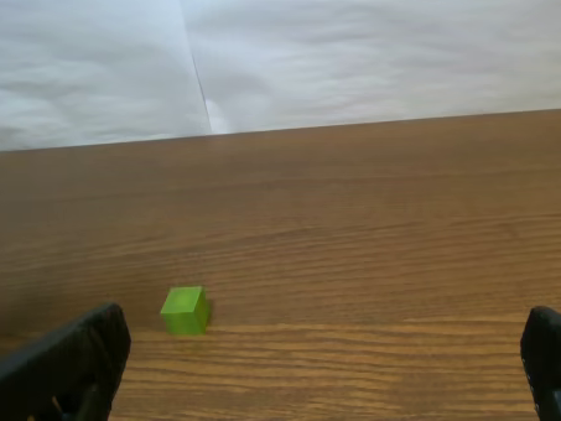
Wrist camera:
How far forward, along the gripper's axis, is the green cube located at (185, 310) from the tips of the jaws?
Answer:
roughly 134 mm
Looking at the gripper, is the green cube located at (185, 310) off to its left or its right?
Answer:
left
